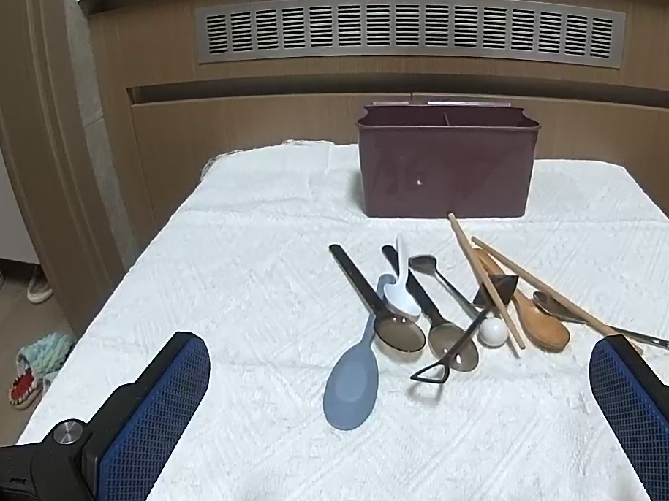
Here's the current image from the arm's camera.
Reading the scene left to right like a line of text, which comes first, the grey-blue spoon at pixel (349, 395) or the wooden spoon at pixel (548, 332)?
Answer: The grey-blue spoon
A person stands across from the camera looking straight at it. To that person, is the wooden spoon at pixel (548, 332) on the left or right side of the grey-blue spoon at pixel (349, 395)?
Answer: Left
Does the left half of the photo contain more or less of the white cloth at pixel (488, 494) than the right half?
Answer: Less
